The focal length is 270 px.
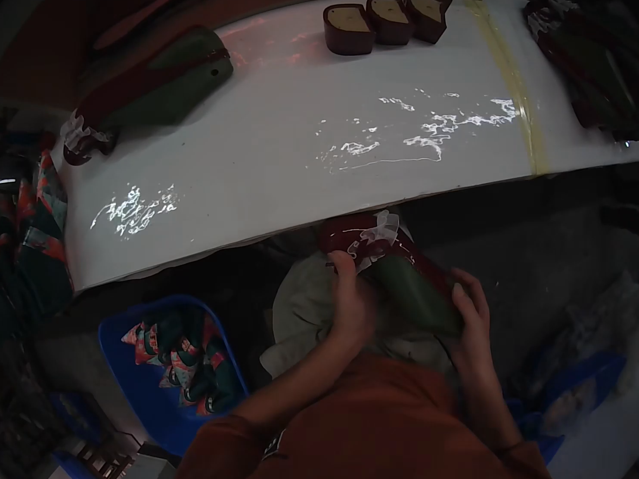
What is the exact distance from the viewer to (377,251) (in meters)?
0.29

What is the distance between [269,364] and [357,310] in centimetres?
22.0

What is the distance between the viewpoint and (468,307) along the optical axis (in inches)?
11.54

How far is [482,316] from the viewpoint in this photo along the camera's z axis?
29.5 cm

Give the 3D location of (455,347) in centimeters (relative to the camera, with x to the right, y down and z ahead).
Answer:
(18.8, 14.6, 30.9)

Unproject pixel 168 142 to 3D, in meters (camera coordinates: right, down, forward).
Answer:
(-0.180, -0.120, 0.266)

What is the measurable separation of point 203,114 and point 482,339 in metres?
0.44

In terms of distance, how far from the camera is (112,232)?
0.29 metres

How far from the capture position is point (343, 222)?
29.2 cm

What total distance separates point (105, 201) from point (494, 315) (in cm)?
139.1

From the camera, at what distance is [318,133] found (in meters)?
0.26

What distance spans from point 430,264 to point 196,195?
0.30 m

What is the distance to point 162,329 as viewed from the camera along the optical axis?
0.65 metres

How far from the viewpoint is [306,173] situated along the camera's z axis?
0.26 m

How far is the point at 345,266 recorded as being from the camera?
287mm

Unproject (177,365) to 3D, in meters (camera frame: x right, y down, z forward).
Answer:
(-0.417, 0.364, 0.633)

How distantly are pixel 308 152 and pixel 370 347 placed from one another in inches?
12.93
